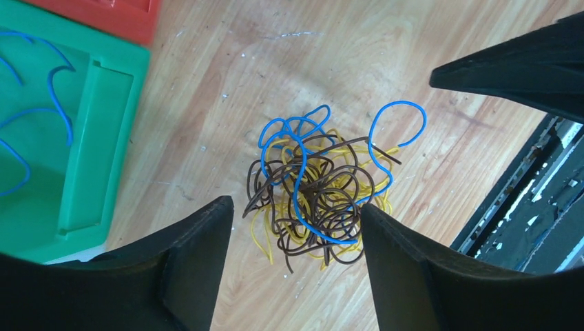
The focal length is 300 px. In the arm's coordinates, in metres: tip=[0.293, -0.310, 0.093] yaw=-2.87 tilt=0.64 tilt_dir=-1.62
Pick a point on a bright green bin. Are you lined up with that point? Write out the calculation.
Bright green bin: pixel (43, 203)
Spot straight below the gripper: (274, 167)
Error right in the image ~ -0.146 m
Error up in the image ~ -0.012 m
Image right, in the arm's axes = (cos(yaw), sin(yaw)) = (cos(-2.87), sin(-2.87)) = (-0.963, -0.268)
Image up, in the arm's axes = (-sin(yaw), cos(yaw)) = (0.268, -0.963)
Move = error right * image right + error up * image up = -0.146 * (-0.963, -0.268) + (-0.012) * (0.268, -0.963) = (0.137, 0.051) m
Target = tip + move = (0.293, -0.310) + (0.137, 0.051) = (0.430, -0.259) m
Length of the move = sqrt(0.137**2 + 0.051**2) = 0.146 m
Lined up (within 0.02 m)? 0.146 >= 0.02, so no
